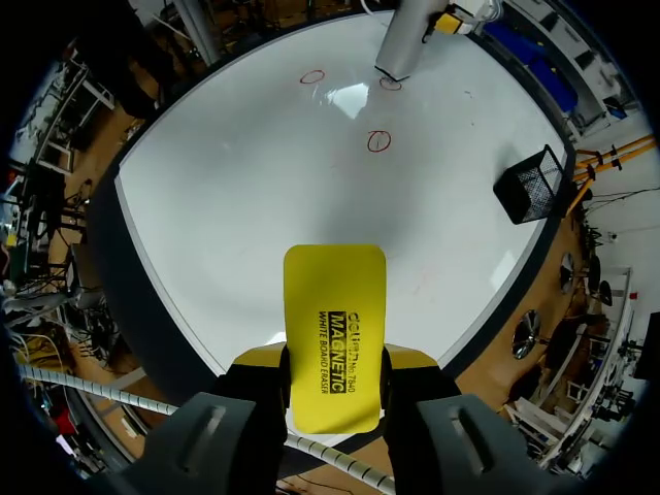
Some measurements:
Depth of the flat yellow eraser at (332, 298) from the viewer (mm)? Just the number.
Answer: 96
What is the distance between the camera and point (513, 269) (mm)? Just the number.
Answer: 245
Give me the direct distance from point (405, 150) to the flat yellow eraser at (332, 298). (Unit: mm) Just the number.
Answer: 230
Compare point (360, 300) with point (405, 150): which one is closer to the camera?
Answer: point (360, 300)
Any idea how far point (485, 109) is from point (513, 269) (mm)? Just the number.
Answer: 284
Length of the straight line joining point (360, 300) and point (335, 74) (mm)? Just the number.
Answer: 328
